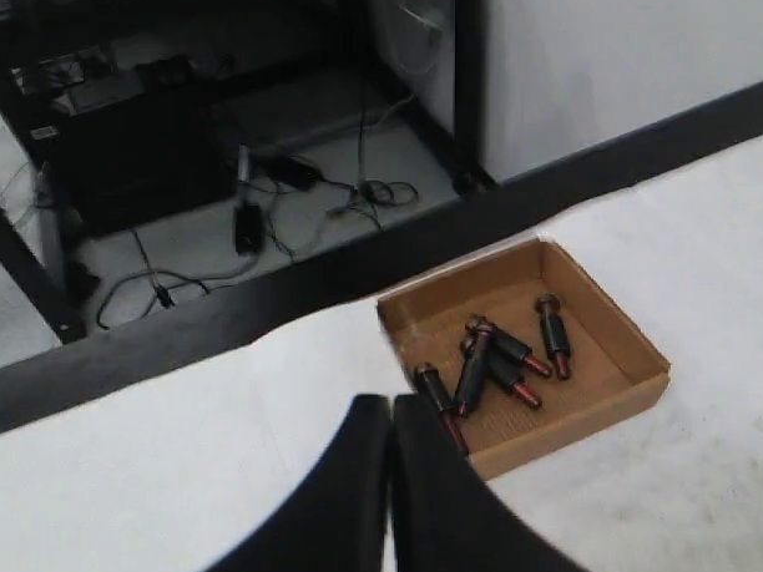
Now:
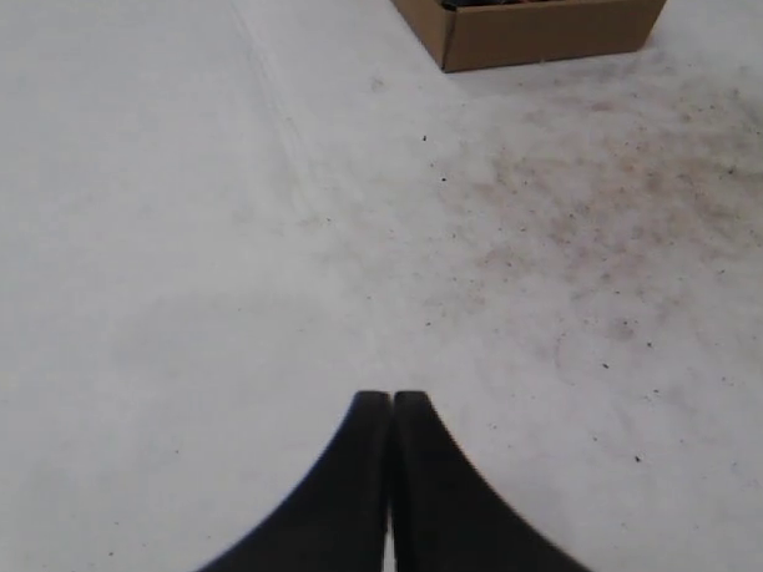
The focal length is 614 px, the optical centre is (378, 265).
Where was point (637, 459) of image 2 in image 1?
out of view
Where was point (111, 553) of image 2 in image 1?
out of view
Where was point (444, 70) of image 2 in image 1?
hidden
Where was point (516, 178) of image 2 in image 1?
out of view
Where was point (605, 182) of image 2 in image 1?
out of view
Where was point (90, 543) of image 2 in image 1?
out of view
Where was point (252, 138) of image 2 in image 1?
out of view
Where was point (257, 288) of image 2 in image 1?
out of view
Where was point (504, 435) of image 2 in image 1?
out of view
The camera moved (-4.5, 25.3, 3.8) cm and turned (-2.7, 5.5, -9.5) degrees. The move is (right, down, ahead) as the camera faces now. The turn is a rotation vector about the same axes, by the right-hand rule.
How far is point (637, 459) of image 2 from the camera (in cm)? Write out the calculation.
Match in image 1: out of view, so can't triangulate
Depth ≈ 22.0 cm
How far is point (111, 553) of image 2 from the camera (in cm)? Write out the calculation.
Match in image 1: out of view, so can't triangulate
Depth ≈ 18.4 cm
